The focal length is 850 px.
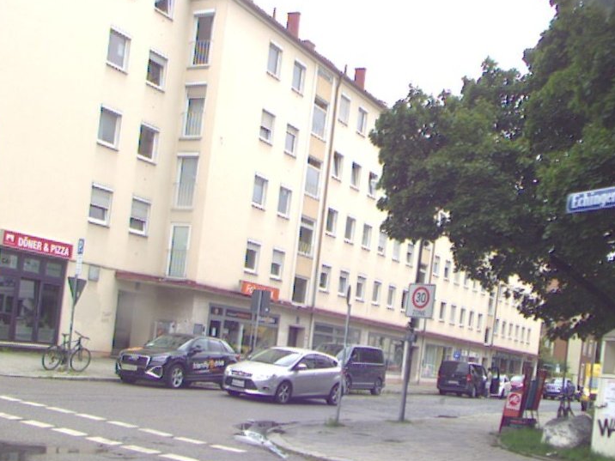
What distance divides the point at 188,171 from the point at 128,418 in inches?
822

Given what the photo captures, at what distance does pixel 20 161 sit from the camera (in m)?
27.9

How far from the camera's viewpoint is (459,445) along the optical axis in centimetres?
1500

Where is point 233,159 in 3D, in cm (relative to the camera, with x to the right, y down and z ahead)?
(-299, -270, 3487)

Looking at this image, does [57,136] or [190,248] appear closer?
[57,136]

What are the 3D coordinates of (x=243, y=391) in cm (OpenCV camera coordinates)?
(-165, 398, 2153)

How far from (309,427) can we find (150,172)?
18426 mm

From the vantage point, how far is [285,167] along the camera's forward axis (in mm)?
38473

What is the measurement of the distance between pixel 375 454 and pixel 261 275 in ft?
80.3

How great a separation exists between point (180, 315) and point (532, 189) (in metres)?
18.9

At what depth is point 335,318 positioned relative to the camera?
43.2 m

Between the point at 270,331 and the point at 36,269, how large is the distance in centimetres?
1294

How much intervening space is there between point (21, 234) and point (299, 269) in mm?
15079

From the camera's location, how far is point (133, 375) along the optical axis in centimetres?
2231

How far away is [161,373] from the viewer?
22.1m

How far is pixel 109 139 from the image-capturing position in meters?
31.6

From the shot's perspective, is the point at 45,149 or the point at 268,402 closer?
the point at 268,402

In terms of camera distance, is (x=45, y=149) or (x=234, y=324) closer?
(x=45, y=149)

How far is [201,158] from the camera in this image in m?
33.8

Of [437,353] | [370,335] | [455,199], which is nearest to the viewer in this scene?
[455,199]

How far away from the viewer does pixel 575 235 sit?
49.7ft

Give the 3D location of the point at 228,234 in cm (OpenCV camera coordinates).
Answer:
(-320, 20, 3477)

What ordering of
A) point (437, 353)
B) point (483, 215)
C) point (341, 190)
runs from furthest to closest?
point (437, 353), point (341, 190), point (483, 215)
